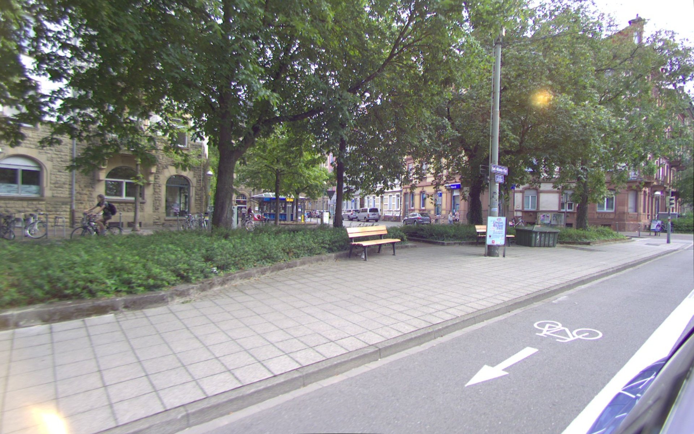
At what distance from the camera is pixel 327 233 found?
32.1 ft

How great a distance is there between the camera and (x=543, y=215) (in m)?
34.6

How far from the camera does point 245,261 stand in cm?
697

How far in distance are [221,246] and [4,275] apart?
3024 mm

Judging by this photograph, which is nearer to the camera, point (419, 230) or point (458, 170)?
point (419, 230)

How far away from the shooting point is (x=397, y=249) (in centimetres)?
1185

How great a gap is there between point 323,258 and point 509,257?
5.94 meters

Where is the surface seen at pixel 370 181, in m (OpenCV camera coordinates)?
(1.42, -1.54, 18.13)

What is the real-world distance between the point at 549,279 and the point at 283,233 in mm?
6083

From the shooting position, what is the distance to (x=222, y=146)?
10841mm

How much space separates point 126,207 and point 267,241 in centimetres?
1848

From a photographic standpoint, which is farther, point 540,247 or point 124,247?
point 540,247

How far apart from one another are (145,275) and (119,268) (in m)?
0.35

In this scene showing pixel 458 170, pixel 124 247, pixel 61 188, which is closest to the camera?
pixel 124 247

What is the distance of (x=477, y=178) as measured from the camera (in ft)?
58.1

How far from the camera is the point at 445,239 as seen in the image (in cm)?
1431

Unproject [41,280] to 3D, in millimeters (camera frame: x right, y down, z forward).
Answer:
(-3512, 762, 4183)

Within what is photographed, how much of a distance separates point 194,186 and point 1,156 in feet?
33.1

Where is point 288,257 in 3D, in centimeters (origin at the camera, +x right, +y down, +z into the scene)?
(-122, 97, 813)

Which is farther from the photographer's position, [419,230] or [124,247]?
[419,230]

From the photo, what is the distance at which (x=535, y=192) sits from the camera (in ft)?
116

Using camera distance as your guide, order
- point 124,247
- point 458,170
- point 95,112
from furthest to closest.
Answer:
point 458,170
point 95,112
point 124,247

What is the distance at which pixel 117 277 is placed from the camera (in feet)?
15.9
